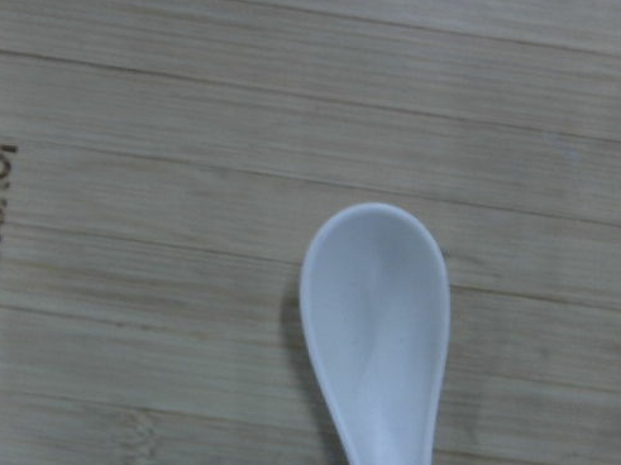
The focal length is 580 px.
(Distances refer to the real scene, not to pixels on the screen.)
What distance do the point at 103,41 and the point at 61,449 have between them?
11.1 centimetres

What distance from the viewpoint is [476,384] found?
16.1cm

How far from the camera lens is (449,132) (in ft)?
0.518

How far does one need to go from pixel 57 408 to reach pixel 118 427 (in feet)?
0.057

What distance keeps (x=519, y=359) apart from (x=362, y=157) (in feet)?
0.230

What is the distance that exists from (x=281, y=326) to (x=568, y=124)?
3.75 inches

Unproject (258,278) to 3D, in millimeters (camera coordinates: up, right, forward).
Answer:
(-13, -14, 159)

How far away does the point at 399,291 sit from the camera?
0.151m

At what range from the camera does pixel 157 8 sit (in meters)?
0.155

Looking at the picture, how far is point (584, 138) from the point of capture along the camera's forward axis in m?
0.158

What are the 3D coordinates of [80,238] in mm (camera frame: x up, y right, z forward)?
(-2, -62, 158)

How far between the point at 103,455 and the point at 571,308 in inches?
5.27

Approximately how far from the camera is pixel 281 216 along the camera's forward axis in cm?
15.8

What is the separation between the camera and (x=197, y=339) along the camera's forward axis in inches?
6.29

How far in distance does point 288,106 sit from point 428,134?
0.038m

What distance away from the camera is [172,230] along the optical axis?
0.158m

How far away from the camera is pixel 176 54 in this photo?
0.156m

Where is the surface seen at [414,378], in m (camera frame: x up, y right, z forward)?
(-0.038, 0.027, 0.151)
